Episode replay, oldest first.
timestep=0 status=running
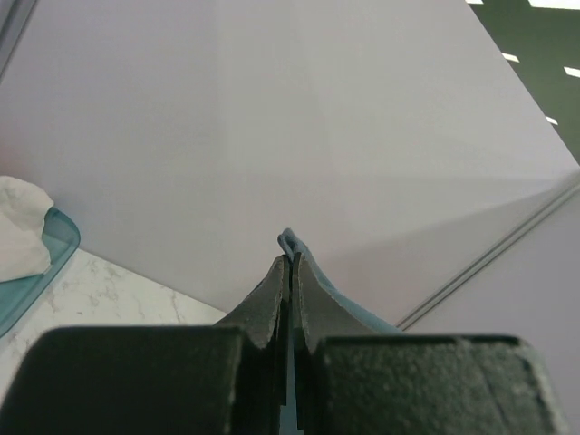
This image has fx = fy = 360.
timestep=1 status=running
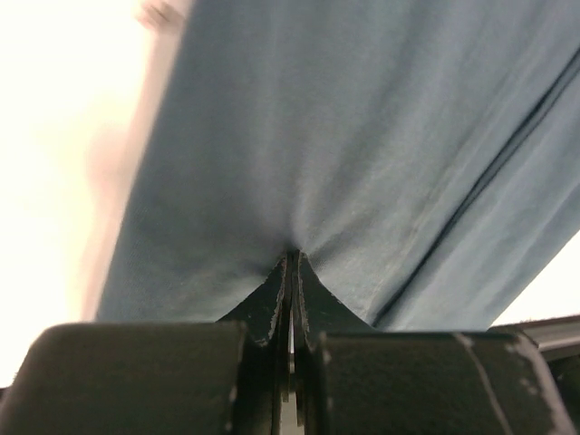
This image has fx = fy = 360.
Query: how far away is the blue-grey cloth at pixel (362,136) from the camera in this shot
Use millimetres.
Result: 135 mm
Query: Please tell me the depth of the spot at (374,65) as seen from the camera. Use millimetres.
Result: 121 mm
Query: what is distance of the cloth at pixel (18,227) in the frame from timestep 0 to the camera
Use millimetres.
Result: 712 mm
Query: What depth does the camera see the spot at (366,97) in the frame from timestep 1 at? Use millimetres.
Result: 127 mm
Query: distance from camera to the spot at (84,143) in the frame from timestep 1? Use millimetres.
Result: 101 mm
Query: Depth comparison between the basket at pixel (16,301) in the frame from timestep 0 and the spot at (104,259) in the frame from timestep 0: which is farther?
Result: the spot at (104,259) in the frame from timestep 0
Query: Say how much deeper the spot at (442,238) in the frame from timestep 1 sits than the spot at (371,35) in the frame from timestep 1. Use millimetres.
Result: 68 mm
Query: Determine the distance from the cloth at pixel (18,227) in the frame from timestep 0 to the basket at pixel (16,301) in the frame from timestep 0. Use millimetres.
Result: 163 mm
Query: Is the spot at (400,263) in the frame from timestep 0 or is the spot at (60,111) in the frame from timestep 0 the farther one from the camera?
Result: the spot at (400,263) in the frame from timestep 0
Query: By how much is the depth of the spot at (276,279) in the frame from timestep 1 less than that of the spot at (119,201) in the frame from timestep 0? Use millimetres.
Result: 669 mm
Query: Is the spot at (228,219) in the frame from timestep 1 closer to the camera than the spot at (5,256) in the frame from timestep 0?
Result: yep
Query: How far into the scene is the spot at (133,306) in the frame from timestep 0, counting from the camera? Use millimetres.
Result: 811 mm
